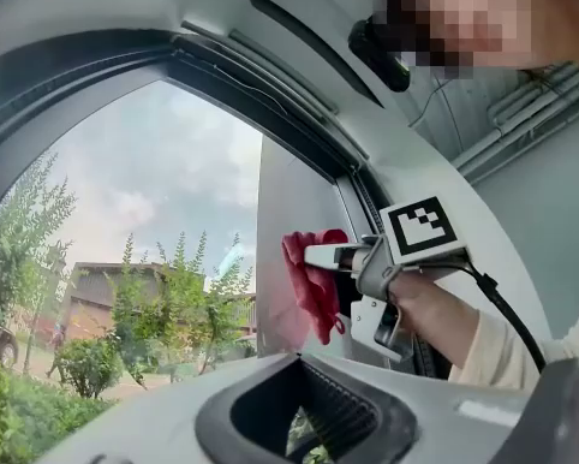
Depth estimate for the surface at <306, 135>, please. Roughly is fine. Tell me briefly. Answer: Maybe 0.53 m.
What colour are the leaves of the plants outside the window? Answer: The leaves are green.
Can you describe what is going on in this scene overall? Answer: A person is using a hand-held gripper to hold a red cloth against a large window. Green plants, a low building and a cloudy sky can be seen outside. A square black-and-white marker is attached to the gripper.
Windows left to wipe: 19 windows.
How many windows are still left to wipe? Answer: There are 19 windows left to wipe.
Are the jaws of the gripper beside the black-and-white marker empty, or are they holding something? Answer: They are holding something.
